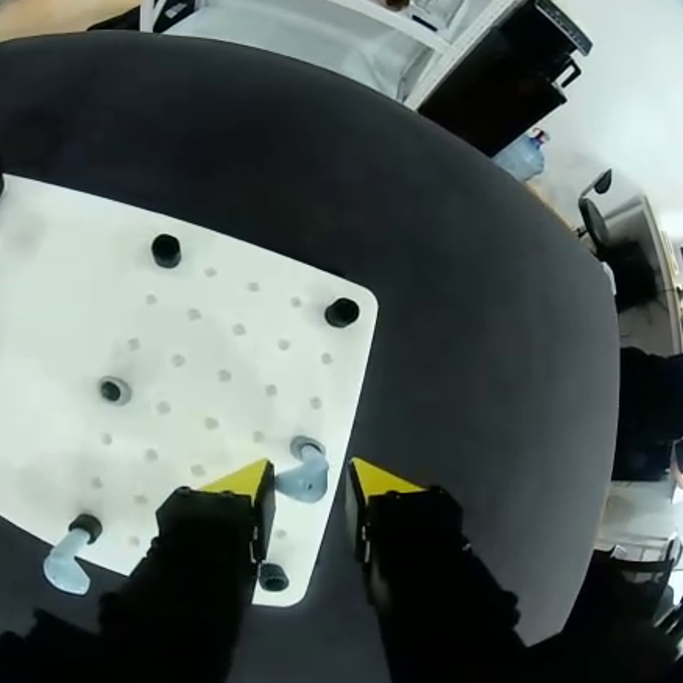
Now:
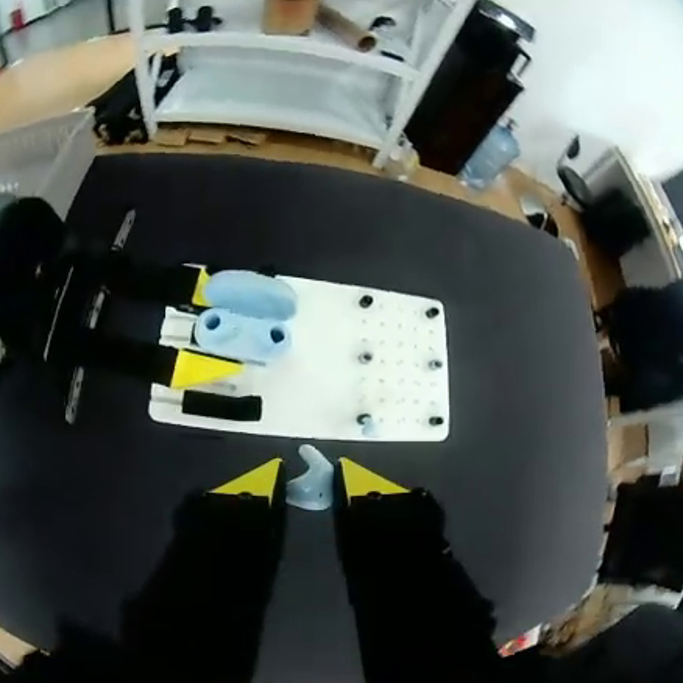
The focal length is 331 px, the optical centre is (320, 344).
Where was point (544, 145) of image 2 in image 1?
[572, 173]
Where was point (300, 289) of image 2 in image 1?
[57, 211]
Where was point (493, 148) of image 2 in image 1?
[516, 156]
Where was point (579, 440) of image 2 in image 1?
[559, 570]
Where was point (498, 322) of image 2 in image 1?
[492, 363]
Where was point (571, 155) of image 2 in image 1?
[598, 189]
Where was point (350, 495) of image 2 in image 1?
on the gripper
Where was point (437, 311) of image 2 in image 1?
[355, 312]
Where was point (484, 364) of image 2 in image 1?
[440, 450]
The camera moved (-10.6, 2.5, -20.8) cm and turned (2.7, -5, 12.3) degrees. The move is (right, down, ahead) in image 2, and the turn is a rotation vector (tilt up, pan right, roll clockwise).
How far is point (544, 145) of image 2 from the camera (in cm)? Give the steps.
Match in image 1: (572, 173)
Lens distortion: too large to triangulate
Estimated depth ≈ 146.1 cm
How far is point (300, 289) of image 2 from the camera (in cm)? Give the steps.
Match in image 1: (57, 211)
Lens distortion: too large to triangulate
Estimated depth ≈ 33.3 cm
